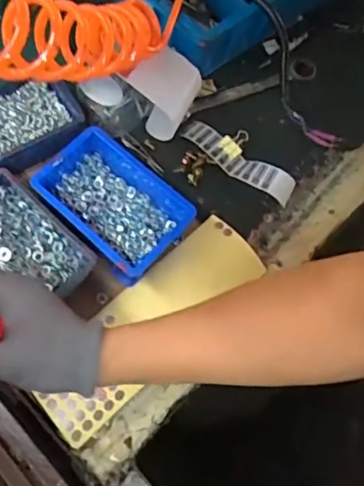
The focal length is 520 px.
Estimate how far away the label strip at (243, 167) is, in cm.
59.4
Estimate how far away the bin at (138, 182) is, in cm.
54.2
